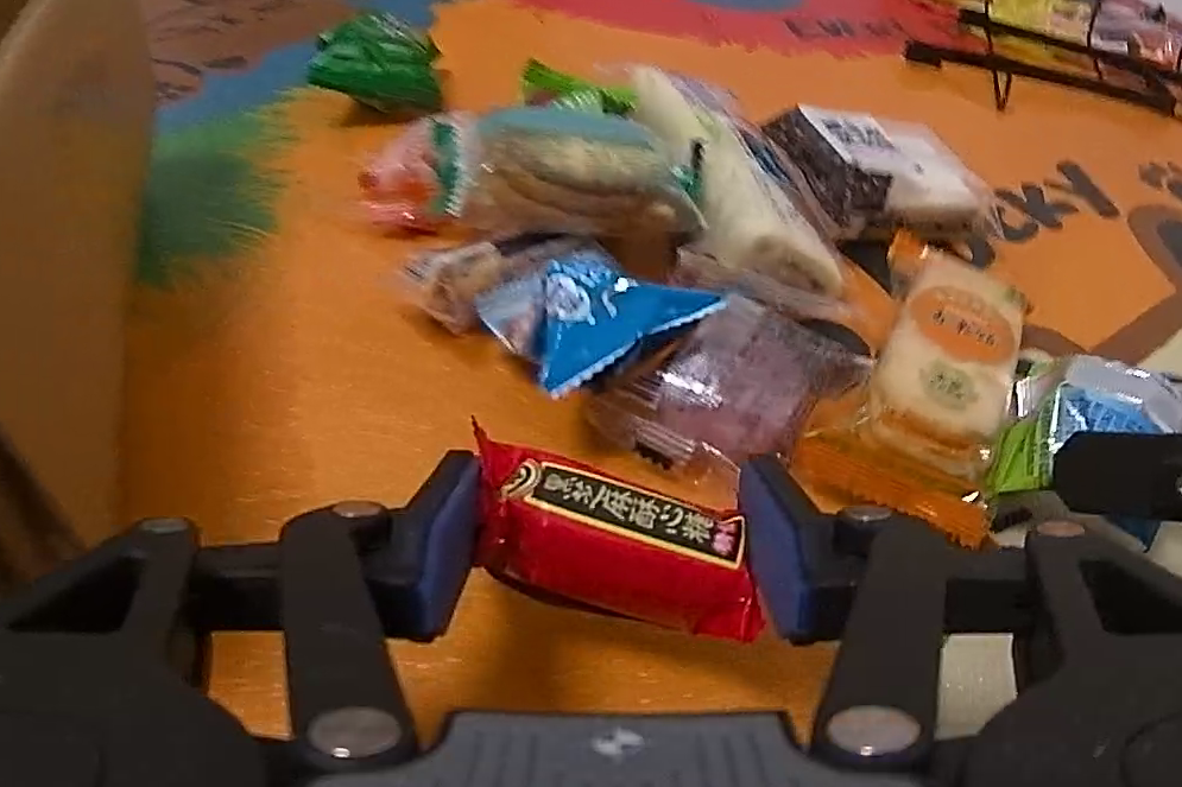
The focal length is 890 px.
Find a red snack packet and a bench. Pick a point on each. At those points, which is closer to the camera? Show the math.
Red snack packet: pixel (619, 539), depth ≈ 14.2 cm
Bench: pixel (294, 421), depth ≈ 20.1 cm
Depths: 14.2 < 20.1
Answer: red snack packet
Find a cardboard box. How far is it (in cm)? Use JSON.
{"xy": [19, 181], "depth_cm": 13.0}
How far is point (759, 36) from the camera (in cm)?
45.5
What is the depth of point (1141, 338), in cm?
27.1
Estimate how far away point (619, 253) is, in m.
0.250
